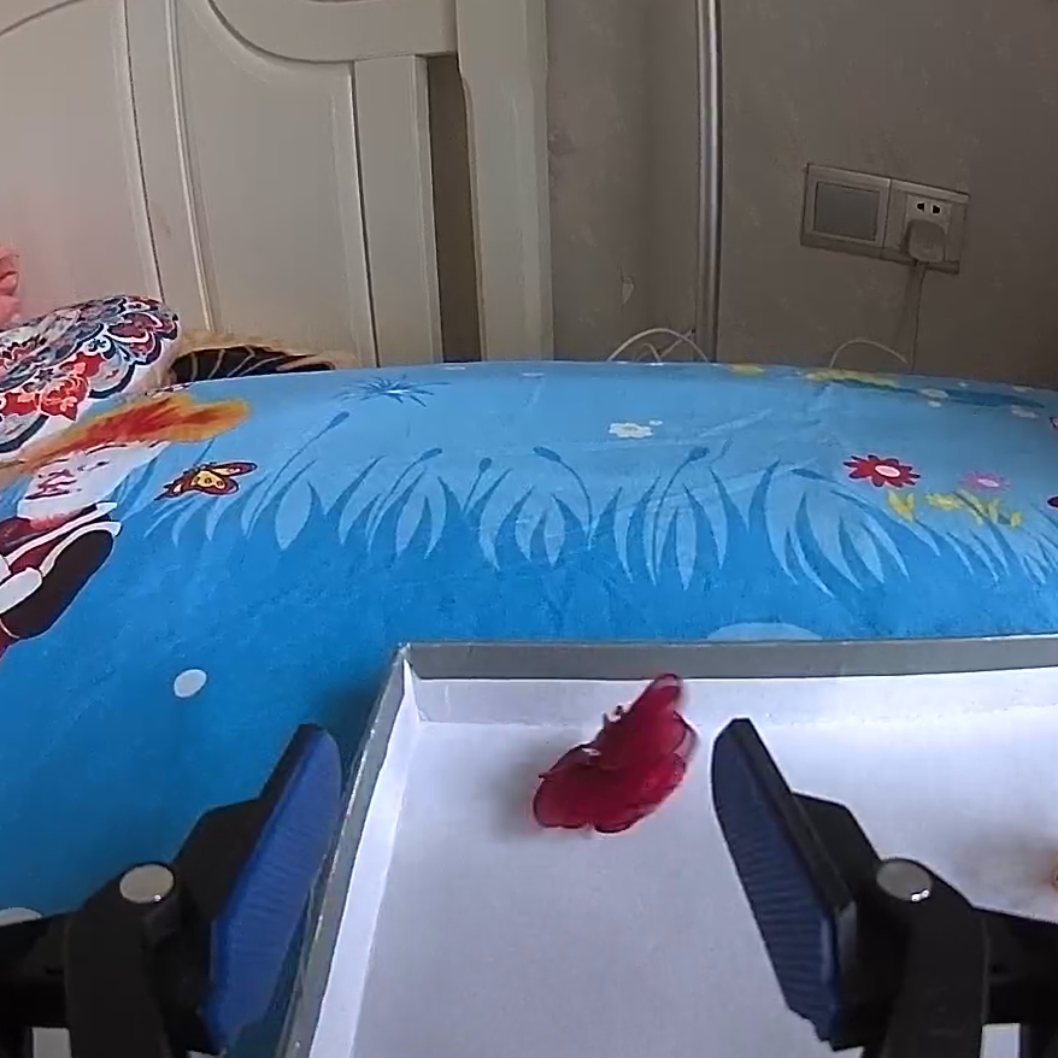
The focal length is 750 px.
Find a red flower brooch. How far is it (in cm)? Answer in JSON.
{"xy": [612, 780], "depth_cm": 18.1}
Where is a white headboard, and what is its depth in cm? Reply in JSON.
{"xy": [123, 100], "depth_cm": 70.5}
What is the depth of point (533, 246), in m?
0.699
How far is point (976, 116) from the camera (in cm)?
53.9
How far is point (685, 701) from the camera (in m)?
0.202
